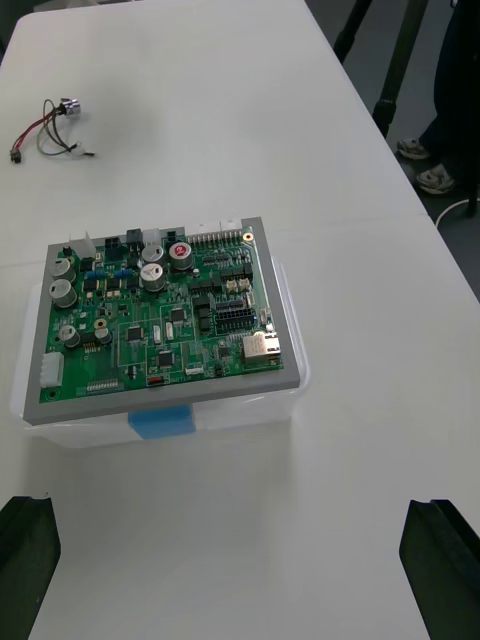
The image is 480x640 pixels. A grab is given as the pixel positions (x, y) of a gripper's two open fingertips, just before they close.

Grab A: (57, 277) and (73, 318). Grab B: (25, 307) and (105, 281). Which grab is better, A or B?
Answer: B

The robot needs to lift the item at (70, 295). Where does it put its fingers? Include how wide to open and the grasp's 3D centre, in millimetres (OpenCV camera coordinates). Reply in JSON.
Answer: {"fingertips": [[38, 302], [94, 290]], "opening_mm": 45, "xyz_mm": [-133, -20, 312]}

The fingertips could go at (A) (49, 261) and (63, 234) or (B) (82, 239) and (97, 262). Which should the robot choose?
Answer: B

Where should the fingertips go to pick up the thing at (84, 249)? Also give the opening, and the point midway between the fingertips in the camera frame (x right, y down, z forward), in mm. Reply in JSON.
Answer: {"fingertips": [[66, 245], [105, 257]], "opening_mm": 40, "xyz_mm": [-126, -59, 333]}

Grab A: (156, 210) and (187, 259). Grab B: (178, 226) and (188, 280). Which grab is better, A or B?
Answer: B

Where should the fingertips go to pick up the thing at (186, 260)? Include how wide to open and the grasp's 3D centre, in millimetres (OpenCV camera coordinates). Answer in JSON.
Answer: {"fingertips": [[165, 224], [194, 284]], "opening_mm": 72, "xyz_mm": [-46, -57, 329]}

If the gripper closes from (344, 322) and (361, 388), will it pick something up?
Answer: No

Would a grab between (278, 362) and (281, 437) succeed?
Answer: No

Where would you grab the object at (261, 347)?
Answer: [[228, 346], [295, 348]]

